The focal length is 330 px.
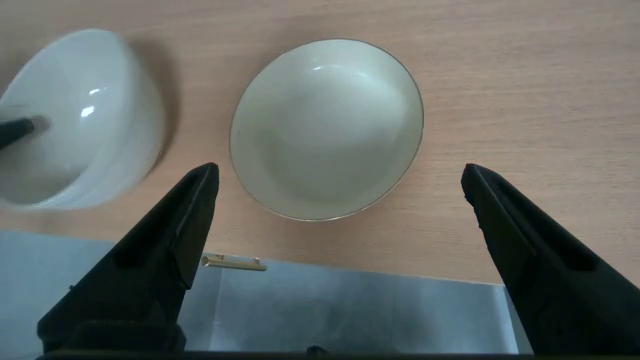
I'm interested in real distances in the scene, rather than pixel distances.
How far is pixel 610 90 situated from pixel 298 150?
24.0cm

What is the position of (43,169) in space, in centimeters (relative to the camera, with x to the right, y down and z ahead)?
(-25.7, -0.9, 30.4)

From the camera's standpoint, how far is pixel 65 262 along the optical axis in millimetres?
618

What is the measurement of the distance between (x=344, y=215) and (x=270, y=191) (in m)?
0.062

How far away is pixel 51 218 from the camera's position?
364 millimetres

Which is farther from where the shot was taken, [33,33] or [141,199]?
[33,33]

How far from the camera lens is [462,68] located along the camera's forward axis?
0.880 feet

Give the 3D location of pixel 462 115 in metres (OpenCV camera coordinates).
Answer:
(0.114, -0.050, 0.260)

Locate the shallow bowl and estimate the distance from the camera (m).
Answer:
(325,126), 0.290 m

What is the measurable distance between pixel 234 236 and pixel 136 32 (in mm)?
294

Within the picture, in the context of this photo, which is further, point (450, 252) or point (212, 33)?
point (212, 33)

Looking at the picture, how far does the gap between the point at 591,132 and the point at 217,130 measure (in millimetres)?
315

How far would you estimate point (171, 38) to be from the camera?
37.5 centimetres

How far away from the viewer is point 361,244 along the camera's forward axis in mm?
257

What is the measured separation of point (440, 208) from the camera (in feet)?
0.812

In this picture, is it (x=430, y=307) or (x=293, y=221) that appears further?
(x=430, y=307)

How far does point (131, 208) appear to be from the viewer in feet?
1.098

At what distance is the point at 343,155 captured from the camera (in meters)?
0.277
